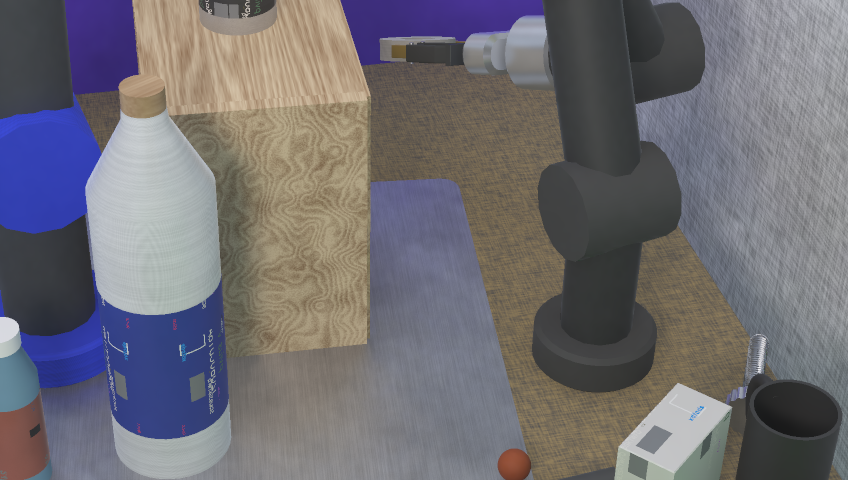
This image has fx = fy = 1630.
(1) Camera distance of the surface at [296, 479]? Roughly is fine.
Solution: 4 ft
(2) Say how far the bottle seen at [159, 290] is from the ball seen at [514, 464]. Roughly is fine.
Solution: 1 ft
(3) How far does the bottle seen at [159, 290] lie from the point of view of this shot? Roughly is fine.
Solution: 4 ft
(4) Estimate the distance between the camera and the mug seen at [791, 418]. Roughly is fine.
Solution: 4 ft
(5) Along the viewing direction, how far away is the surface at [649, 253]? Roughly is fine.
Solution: 5 ft
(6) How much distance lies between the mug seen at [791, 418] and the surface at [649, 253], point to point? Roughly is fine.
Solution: 1 ft
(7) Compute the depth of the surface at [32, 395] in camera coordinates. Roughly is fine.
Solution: 4 ft
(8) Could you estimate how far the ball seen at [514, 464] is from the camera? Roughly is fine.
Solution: 4 ft
